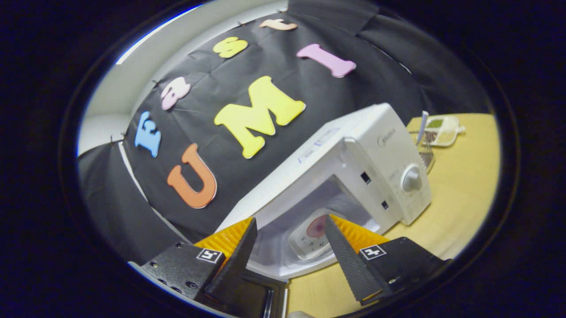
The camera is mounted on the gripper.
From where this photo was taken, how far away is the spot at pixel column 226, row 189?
Estimated at 0.65 m.
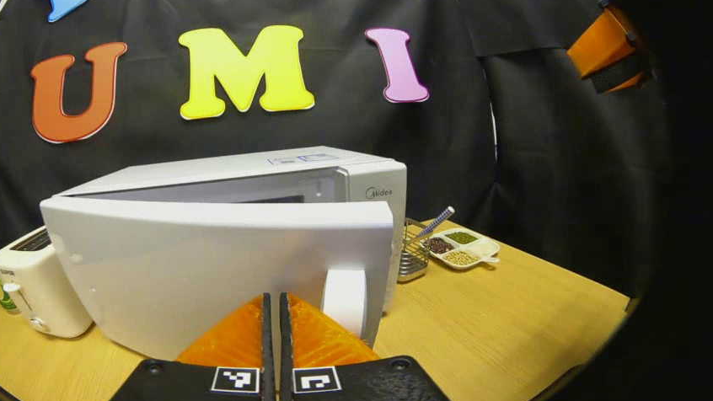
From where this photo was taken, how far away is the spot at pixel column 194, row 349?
Estimated at 0.08 m.
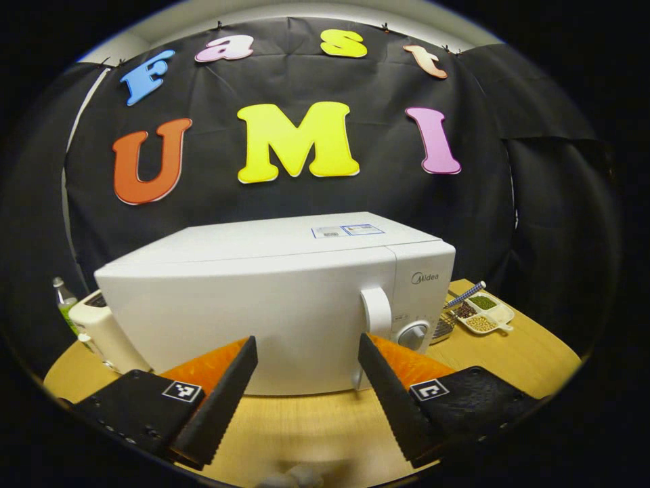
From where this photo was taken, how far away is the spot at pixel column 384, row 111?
Estimated at 0.57 m.
